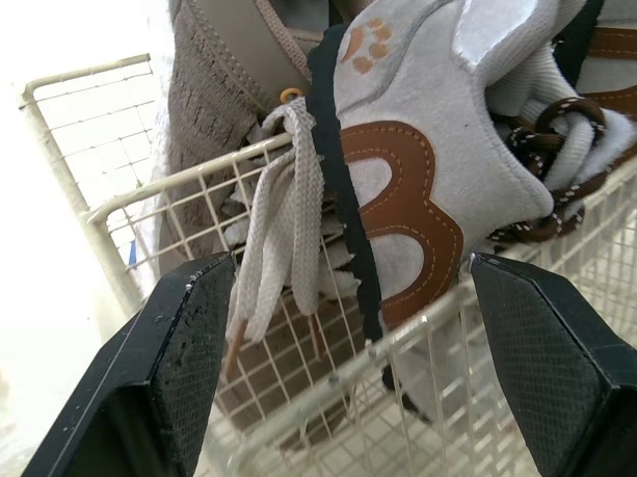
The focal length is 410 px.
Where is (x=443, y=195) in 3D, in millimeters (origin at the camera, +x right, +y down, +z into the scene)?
(33, -11, 108)

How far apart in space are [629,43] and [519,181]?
0.076 m

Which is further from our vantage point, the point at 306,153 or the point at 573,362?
the point at 306,153

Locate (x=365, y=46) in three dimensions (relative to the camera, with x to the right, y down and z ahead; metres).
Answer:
(0.013, -0.055, 0.115)

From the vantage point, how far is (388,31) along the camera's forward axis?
111mm

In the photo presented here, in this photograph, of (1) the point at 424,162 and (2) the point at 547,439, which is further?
(1) the point at 424,162

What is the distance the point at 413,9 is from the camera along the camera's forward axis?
0.106 metres

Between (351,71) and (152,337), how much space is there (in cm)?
9.2

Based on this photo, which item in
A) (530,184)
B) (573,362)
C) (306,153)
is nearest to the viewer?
(573,362)

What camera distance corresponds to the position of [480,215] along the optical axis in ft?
0.347

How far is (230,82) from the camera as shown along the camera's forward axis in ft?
0.477

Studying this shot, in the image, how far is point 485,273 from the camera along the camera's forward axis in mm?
93

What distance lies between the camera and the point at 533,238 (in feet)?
0.366

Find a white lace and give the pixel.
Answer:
[279,229]

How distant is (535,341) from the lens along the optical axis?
0.242 ft

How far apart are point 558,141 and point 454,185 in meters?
0.029

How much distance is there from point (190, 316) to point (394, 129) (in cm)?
7.4

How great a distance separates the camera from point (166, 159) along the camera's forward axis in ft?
0.518
